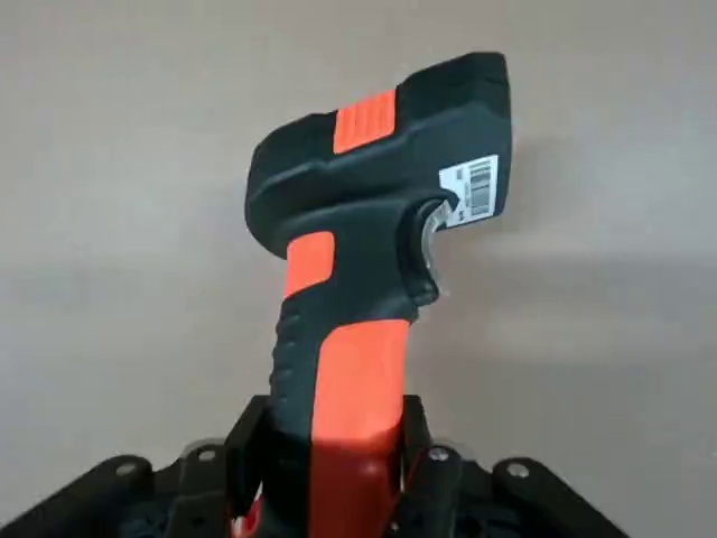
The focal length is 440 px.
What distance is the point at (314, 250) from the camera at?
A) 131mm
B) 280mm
A
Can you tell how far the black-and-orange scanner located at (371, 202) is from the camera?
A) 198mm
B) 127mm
B
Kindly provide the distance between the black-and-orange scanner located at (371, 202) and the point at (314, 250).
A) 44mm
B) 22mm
B
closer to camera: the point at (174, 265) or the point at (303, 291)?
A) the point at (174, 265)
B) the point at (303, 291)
B
